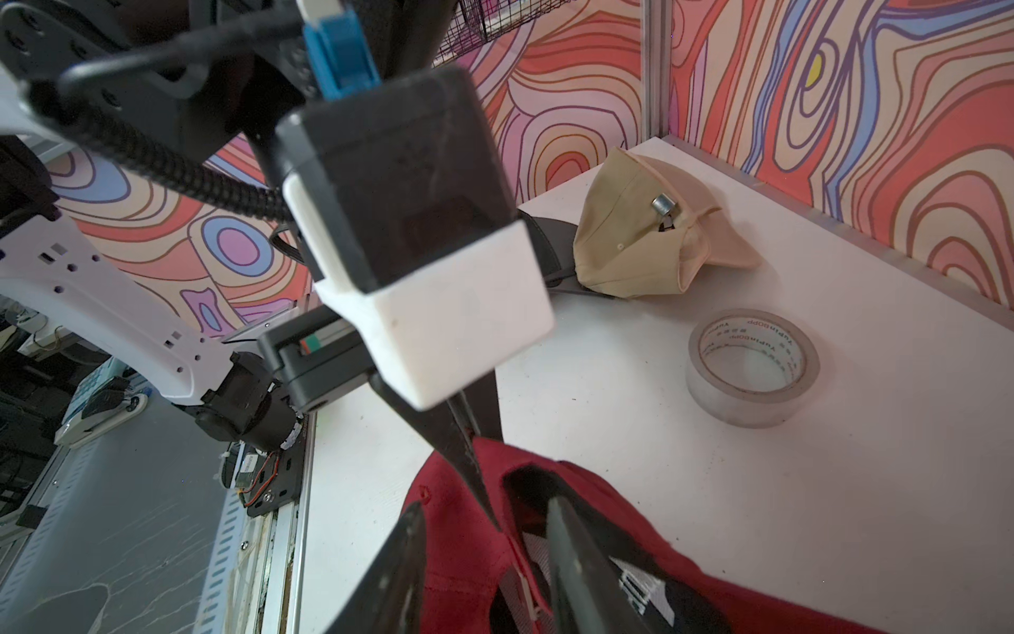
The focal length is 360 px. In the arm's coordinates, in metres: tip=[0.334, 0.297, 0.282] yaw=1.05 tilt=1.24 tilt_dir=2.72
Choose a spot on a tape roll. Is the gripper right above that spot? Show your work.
Tape roll: pixel (758, 331)
Where the gripper would land: (583, 629)
Error right in the picture ≈ 0.215 m
Error up in the picture ≈ 0.212 m
Picture right, in the arm's axes = (cos(yaw), sin(yaw)) = (cos(1.05), sin(1.05)) = (0.498, 0.867)
Picture up, in the arm's axes = (-sin(yaw), cos(yaw)) = (-0.867, 0.498)
Move = error right * picture right + error up * picture up = 0.215 * (0.498, 0.867) + 0.212 * (-0.867, 0.498) = (-0.077, 0.292) m
Goal = tip + move = (0.334, 0.297) + (-0.077, 0.292) = (0.257, 0.589) m
Distance to move = sqrt((-0.077)^2 + 0.292^2) = 0.302 m
Lined up (within 0.02 m)? 0.302 >= 0.02, so no
